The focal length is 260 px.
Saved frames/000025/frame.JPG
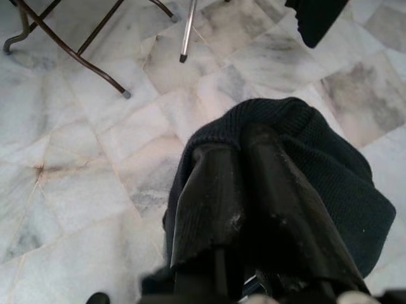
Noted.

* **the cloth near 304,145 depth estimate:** 0.097 metres
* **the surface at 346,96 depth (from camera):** 0.946 metres
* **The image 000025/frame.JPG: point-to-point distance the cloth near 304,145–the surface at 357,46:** 1.193 metres
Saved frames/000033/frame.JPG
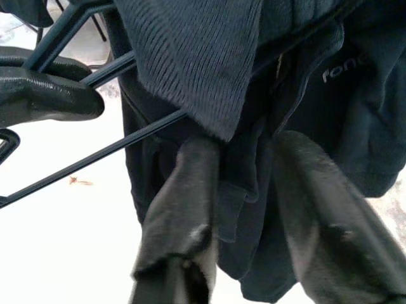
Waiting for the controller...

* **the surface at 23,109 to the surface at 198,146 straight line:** 0.084 metres
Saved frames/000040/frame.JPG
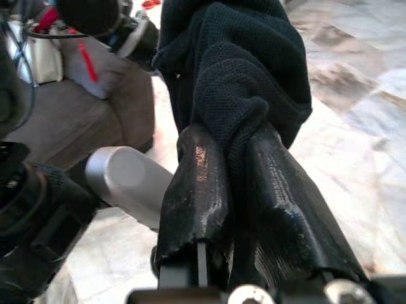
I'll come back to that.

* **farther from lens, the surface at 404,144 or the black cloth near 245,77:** the surface at 404,144
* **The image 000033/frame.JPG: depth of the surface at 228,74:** 0.081 metres
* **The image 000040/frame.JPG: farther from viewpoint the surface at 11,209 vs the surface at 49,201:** the surface at 49,201
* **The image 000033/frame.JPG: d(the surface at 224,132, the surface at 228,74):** 0.019 metres
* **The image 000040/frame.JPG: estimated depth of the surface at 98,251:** 0.914 metres
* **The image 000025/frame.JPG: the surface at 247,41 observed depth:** 1.071 metres
